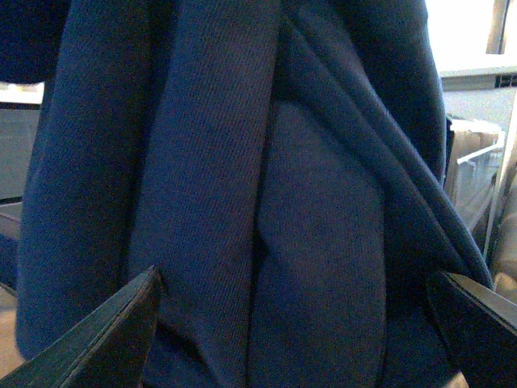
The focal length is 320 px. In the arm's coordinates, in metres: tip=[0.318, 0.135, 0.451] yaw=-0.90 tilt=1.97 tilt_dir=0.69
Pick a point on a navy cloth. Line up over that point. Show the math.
Navy cloth: at (241, 162)
Going straight down, the gripper lands at: (284, 270)
Offset right in the picture ~ -0.014 m
Offset up in the picture ~ -0.010 m, ignoring height (the point only appears above the landing spot because of the viewpoint)
Picture right, in the arm's axes = (cos(yaw), sin(yaw)) = (cos(-0.90), sin(-0.90)) = (0.622, -0.783)
Picture up, in the arm's axes = (-sin(yaw), cos(yaw)) = (0.783, 0.622)
Move = offset right * picture right + offset up * picture up = -0.014 * (0.622, -0.783) + (-0.010) * (0.783, 0.622) = (-0.017, 0.005) m
Target = tip + move = (0.318, 0.135) + (-0.017, 0.005) = (0.301, 0.140) m
Length of the move = sqrt((-0.017)**2 + 0.005**2) = 0.018 m
Lined up before moving (within 0.02 m)? 0.018 < 0.02, so yes
